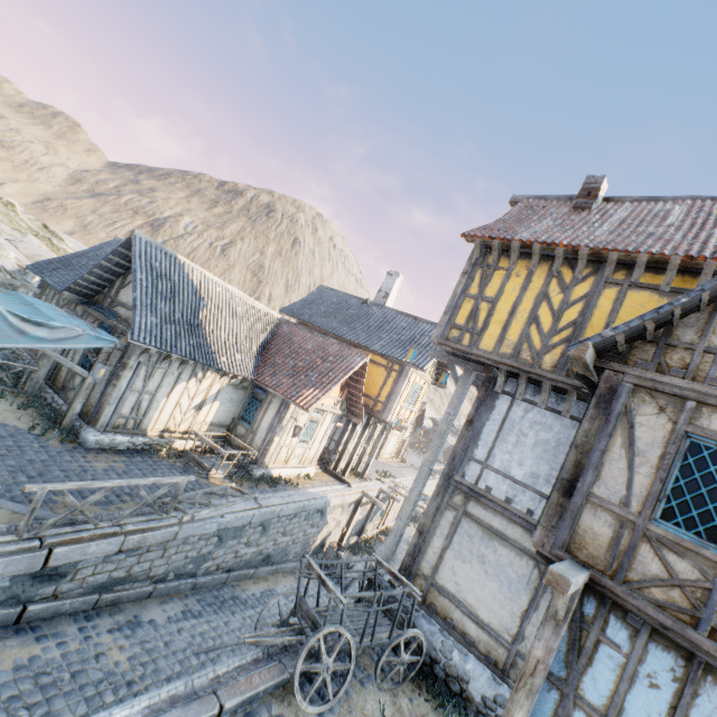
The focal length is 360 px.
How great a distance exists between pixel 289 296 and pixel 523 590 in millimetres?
76964

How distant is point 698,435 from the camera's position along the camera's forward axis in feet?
16.0

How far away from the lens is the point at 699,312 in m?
5.33

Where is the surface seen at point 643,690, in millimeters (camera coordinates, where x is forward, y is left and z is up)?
(4547, -3616, -4213)

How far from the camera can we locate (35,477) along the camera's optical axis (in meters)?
8.14

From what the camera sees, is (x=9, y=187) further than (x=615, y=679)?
Yes

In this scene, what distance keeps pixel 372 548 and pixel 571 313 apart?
17.8 m

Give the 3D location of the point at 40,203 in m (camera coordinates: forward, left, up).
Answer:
(64.81, 57.42, 28.05)

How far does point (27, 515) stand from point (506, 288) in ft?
35.5

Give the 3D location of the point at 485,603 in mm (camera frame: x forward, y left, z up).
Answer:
(7688, -2727, -5249)

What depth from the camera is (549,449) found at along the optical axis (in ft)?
26.0

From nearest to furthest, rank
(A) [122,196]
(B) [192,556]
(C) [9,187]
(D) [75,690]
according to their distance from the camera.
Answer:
(D) [75,690]
(B) [192,556]
(C) [9,187]
(A) [122,196]

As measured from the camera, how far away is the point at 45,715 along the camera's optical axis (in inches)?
211

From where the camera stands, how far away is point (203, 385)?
1341 cm

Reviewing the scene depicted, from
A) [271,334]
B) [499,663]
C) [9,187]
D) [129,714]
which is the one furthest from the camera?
[9,187]

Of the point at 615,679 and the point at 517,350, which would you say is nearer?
the point at 615,679

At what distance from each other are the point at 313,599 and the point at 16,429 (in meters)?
11.1

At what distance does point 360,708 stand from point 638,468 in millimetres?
6108

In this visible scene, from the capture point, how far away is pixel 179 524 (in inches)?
351

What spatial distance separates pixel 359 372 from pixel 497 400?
8214 millimetres

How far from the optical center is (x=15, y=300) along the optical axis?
33.1 ft

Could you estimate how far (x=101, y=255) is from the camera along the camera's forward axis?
16.4 m

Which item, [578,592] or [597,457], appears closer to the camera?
[578,592]
